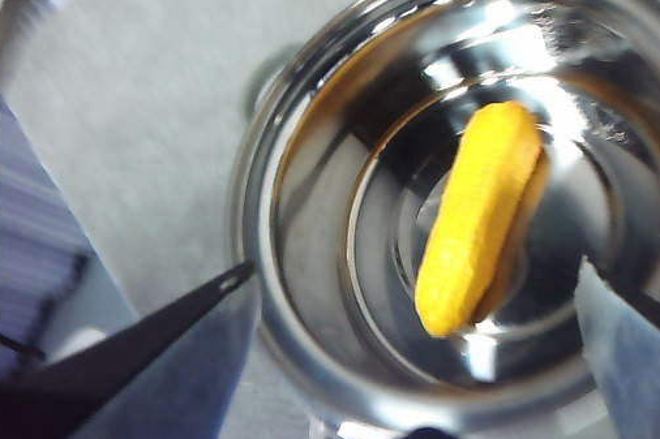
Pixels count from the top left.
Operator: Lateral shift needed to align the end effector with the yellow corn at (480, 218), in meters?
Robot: right 0.032
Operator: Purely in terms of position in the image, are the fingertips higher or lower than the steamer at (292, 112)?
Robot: Lower.
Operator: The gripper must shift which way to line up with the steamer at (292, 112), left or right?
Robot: left
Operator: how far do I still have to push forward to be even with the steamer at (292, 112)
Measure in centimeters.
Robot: 19.9
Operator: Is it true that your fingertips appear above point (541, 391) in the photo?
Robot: Yes.
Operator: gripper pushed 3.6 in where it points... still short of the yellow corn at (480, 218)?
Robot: Yes.
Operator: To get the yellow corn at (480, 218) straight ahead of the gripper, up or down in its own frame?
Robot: down
